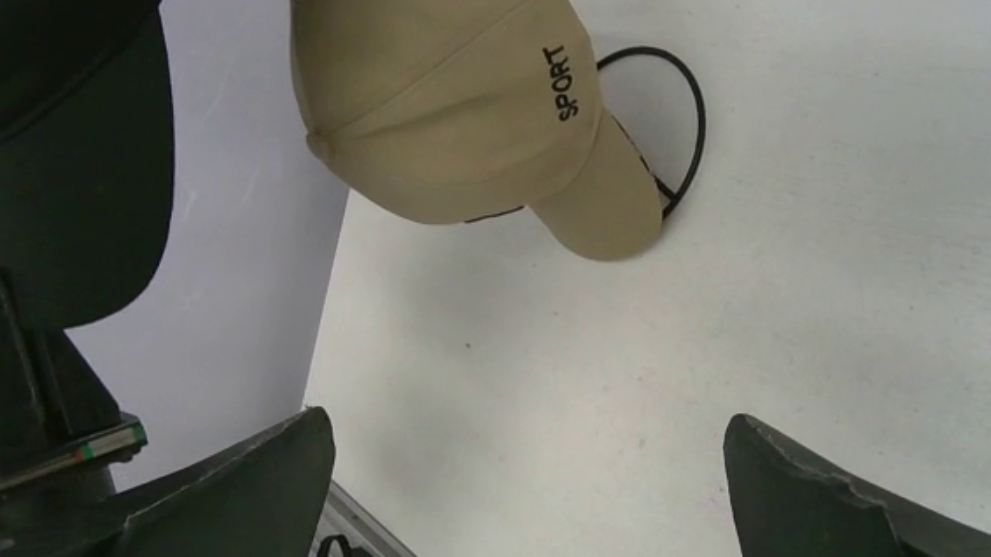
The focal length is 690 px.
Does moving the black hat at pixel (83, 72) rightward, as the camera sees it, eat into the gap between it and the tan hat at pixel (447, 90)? Yes.
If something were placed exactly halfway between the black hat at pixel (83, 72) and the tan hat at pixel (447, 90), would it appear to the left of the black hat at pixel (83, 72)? No.
